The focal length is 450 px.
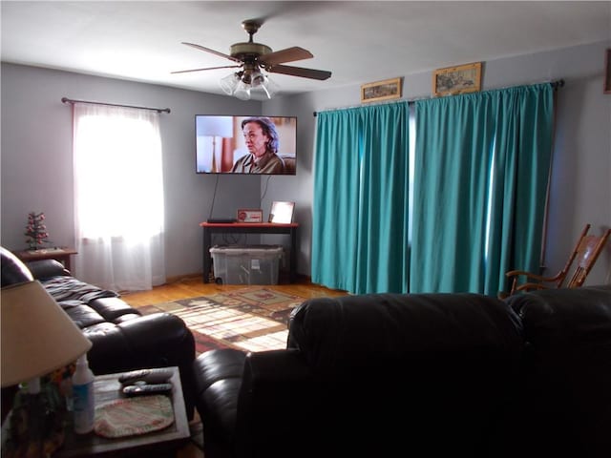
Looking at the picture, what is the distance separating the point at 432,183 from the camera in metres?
4.28

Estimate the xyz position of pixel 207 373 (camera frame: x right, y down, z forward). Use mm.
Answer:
(-374, 553, 1731)

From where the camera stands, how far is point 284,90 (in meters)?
5.52

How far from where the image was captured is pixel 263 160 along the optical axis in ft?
17.8

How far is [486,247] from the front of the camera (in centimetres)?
395

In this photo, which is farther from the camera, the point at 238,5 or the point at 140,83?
the point at 140,83

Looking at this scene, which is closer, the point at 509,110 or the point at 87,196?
the point at 509,110

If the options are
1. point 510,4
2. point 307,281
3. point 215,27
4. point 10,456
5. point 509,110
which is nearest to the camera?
point 10,456

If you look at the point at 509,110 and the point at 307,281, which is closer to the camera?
the point at 509,110

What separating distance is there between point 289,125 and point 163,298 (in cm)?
244

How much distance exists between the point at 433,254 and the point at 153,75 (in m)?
3.41

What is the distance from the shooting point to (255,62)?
3092mm

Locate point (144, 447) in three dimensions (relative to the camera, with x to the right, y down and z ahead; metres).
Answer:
(-0.45, 0.61, 1.27)

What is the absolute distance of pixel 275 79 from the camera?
15.9 ft

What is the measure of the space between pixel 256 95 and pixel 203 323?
316 cm

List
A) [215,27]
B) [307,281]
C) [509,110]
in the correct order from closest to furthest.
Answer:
[215,27] < [509,110] < [307,281]

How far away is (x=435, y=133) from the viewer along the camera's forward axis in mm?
4246

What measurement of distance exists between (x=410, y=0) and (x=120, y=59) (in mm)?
2709

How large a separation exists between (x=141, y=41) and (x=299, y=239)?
3.11m

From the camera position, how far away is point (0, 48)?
12.2ft

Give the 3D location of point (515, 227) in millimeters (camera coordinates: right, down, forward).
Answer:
(1732, -12, 3744)

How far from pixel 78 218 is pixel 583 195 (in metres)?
4.66

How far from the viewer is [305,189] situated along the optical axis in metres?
5.74
